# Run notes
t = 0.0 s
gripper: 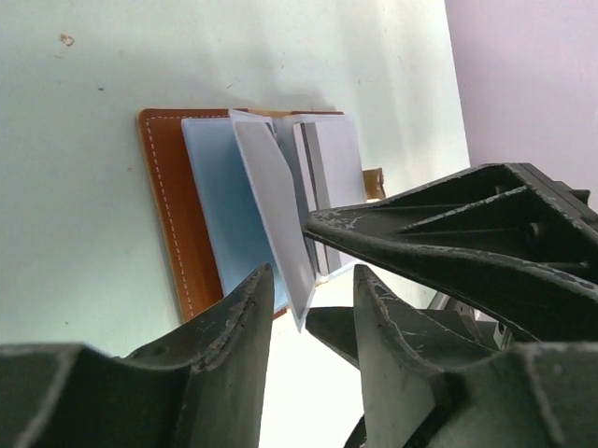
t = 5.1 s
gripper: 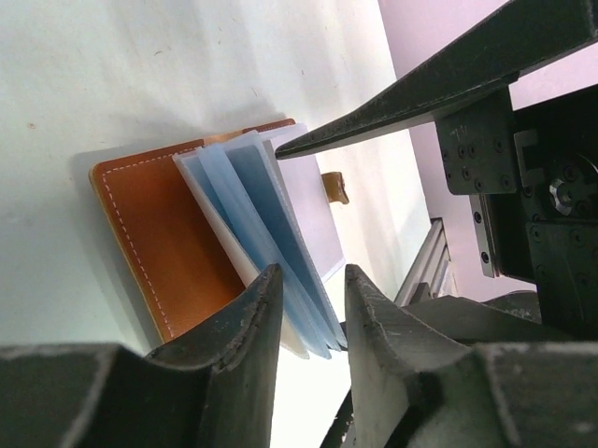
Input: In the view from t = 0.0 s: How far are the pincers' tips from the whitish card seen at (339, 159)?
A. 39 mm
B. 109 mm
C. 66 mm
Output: B
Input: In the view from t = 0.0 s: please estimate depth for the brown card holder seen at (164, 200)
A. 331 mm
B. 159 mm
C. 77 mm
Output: B
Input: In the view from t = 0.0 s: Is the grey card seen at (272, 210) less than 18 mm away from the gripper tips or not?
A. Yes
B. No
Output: B
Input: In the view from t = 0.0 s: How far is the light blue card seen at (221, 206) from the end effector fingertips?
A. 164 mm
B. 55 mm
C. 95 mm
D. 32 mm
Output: B
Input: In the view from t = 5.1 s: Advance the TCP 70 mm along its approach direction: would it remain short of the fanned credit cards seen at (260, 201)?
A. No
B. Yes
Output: A
